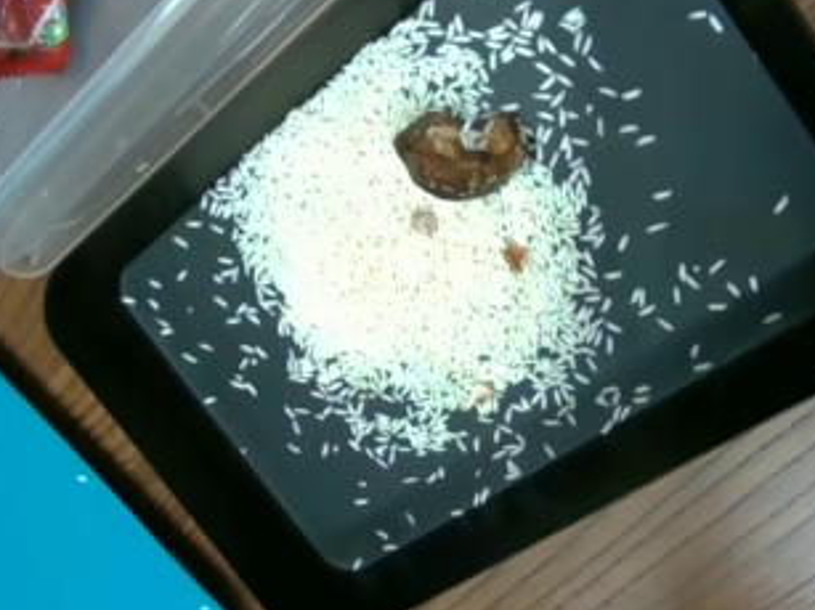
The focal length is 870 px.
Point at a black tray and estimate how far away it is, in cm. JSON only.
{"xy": [346, 534], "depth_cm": 37.6}
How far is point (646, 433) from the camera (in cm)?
32.0
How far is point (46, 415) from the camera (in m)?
0.40
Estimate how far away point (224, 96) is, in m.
0.32
